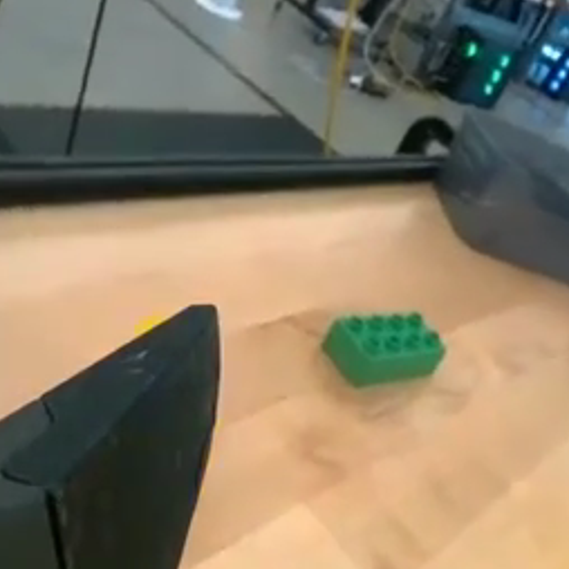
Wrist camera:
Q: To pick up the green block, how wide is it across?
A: 35 millimetres.
